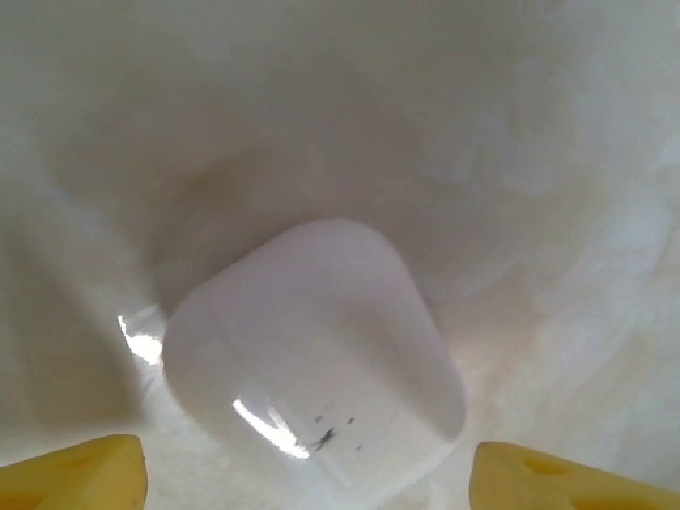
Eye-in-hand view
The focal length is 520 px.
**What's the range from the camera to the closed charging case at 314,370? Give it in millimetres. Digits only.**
90

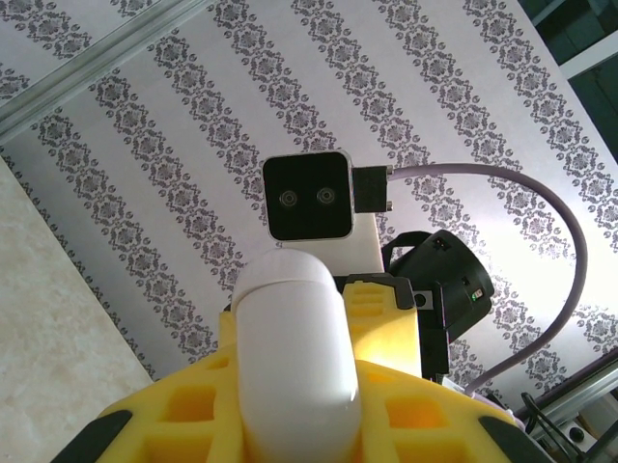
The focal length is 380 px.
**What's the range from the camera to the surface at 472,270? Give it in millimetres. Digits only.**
238

